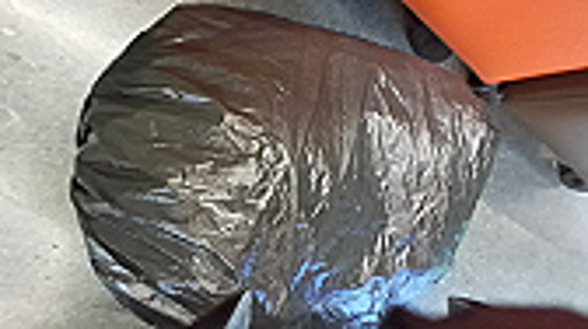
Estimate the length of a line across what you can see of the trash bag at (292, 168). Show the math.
Real size: about 31.1 cm
Opposite edges: (75, 168), (484, 168)
Size in pixels = 484 - 75 = 409 px
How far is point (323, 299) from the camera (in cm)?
22.1
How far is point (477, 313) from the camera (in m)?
0.112
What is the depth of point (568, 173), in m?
0.832
